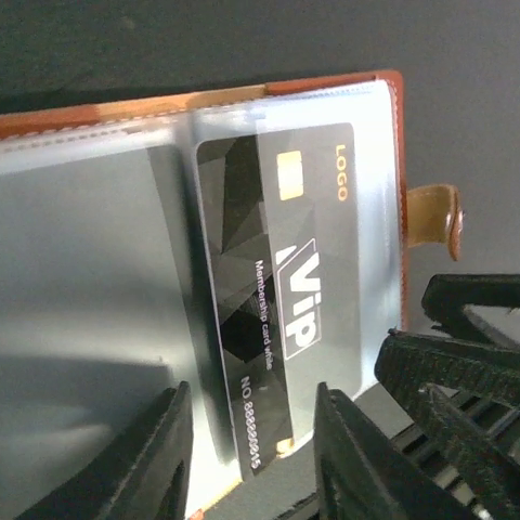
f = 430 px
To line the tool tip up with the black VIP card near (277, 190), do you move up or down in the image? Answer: up
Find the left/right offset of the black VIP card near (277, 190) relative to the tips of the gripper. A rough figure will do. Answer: right 5mm
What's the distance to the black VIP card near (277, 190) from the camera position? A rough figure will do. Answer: about 102mm
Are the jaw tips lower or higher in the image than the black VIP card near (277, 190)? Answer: lower
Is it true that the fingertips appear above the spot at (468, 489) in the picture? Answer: yes
